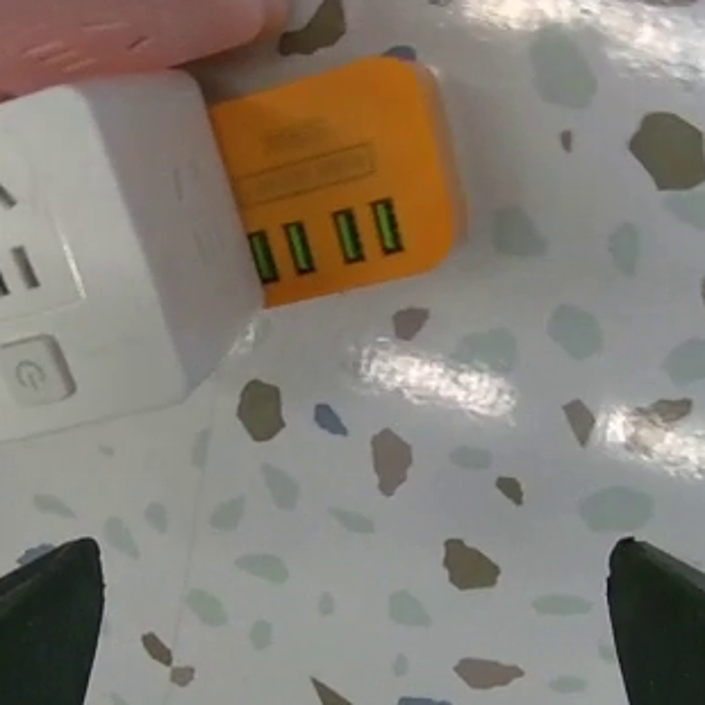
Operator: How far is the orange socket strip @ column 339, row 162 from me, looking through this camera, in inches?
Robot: 8.0 inches
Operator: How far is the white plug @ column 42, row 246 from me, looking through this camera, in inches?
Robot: 6.2 inches
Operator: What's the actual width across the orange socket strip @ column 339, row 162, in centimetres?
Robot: 5.0 centimetres
